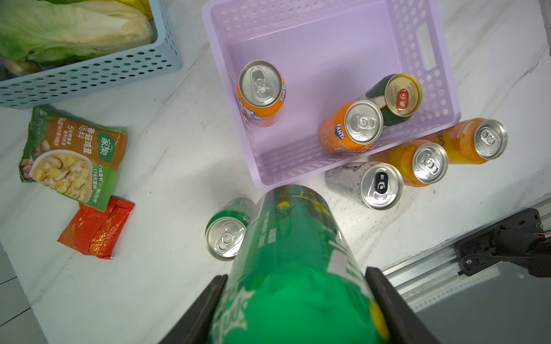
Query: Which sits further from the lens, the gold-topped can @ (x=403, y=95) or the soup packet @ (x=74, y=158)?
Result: The soup packet
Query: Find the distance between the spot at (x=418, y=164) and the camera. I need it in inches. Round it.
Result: 11in
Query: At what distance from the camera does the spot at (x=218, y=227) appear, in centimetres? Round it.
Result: 24cm
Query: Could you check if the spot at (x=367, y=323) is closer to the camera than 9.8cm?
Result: Yes
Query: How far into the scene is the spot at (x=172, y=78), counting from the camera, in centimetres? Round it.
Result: 33cm
